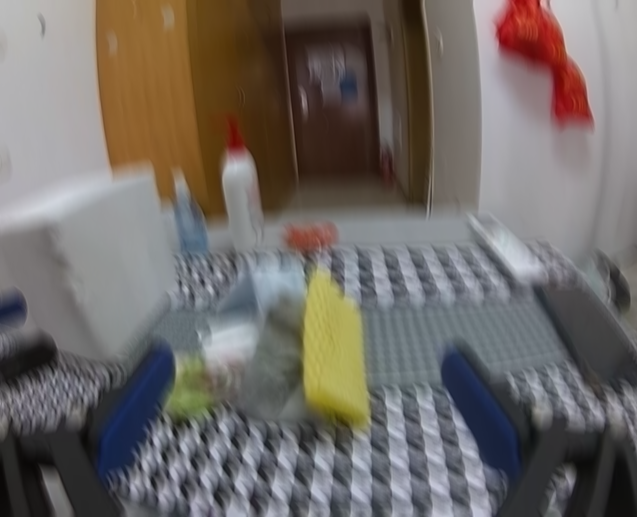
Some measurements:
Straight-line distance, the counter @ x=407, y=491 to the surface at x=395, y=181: 3.761 metres.
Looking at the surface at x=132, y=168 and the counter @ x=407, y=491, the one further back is the surface at x=132, y=168.
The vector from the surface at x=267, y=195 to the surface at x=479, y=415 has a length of 2.674 metres.
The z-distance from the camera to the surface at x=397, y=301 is 0.336 metres.
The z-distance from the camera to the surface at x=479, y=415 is 0.077 metres.
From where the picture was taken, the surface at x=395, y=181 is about 3.658 metres away.
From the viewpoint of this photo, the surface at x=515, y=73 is 0.996 metres away.
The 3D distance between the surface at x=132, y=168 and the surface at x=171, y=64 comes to 0.591 metres.
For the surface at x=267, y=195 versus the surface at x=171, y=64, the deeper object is the surface at x=267, y=195.
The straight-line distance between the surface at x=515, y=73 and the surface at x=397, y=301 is 1.299 metres.
